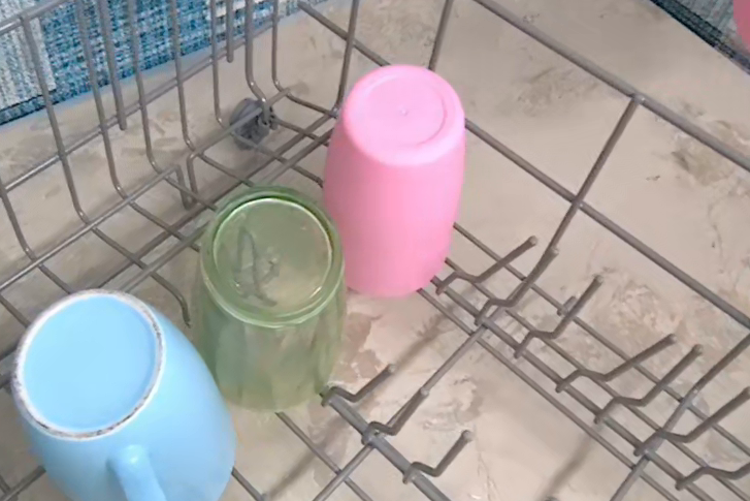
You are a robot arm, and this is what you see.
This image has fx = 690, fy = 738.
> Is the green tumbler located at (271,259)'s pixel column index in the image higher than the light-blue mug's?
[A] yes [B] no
[A] yes
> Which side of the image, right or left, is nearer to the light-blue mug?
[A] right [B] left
[B] left
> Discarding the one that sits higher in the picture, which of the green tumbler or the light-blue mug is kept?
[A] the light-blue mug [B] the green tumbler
[A] the light-blue mug
